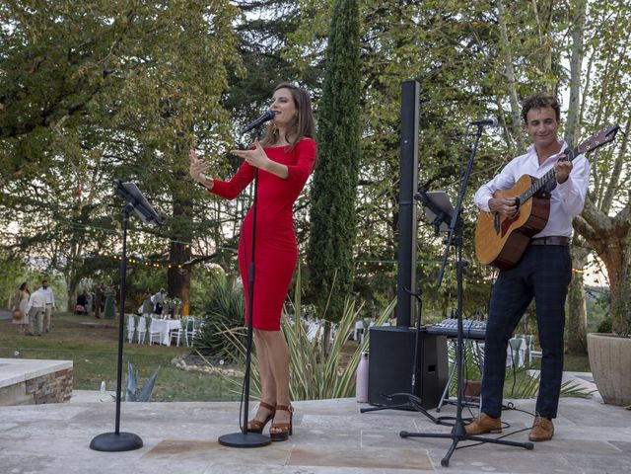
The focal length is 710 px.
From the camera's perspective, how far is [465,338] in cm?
435

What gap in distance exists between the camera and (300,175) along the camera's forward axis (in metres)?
3.24

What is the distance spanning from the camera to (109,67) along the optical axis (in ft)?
37.8

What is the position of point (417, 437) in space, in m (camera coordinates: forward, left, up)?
(3.57, -0.51, -1.01)

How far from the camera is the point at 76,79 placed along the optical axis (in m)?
11.6

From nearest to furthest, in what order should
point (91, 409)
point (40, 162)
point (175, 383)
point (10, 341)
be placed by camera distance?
point (91, 409) → point (175, 383) → point (40, 162) → point (10, 341)

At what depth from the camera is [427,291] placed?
1595 cm

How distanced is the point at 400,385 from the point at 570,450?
4.51 ft

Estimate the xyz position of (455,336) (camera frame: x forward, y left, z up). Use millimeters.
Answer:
(4332, -855, -603)

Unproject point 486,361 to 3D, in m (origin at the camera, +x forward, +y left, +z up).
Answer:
(3.73, -0.90, -0.65)

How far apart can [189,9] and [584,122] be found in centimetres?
647

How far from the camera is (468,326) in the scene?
14.8 ft

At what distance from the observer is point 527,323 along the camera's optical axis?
17406 mm

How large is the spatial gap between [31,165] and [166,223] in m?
6.11

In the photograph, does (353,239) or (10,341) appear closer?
(353,239)

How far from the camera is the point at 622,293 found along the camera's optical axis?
17.9 feet

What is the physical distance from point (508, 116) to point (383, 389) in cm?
751

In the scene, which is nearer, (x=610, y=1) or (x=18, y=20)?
(x=610, y=1)

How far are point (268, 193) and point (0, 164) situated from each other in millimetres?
9803

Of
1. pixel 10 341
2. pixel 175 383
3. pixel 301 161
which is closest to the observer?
pixel 301 161

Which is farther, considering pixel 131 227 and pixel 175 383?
pixel 131 227

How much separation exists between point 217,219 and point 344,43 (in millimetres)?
8862

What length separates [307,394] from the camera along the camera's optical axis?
5336 mm
